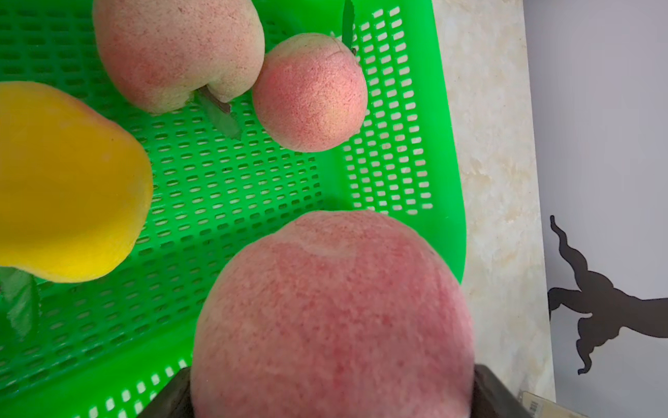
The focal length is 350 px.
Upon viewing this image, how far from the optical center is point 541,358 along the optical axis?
0.542 metres

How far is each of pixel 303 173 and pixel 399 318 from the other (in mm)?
203

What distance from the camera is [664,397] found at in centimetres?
54.1

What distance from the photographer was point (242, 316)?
0.252 feet

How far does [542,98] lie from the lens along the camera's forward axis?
593 millimetres

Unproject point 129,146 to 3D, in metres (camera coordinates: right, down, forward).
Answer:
(-0.086, -0.025, 0.142)

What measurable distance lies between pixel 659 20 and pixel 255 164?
59.4 centimetres

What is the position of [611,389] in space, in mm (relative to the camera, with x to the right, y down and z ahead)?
(455, 277, 590)

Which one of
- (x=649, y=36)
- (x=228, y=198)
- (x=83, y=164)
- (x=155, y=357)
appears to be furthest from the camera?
(x=649, y=36)

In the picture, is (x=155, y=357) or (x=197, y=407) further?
(x=155, y=357)

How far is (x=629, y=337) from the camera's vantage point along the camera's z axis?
56.1 centimetres

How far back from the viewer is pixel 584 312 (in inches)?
23.68

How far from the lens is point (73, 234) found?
125mm

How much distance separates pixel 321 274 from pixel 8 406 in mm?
190

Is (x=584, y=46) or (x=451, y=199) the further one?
(x=584, y=46)

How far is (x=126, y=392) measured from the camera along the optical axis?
0.185 meters

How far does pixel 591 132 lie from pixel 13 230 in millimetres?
686

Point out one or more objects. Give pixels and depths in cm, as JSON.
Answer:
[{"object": "pink peach", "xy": [332, 351], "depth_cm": 7.2}]
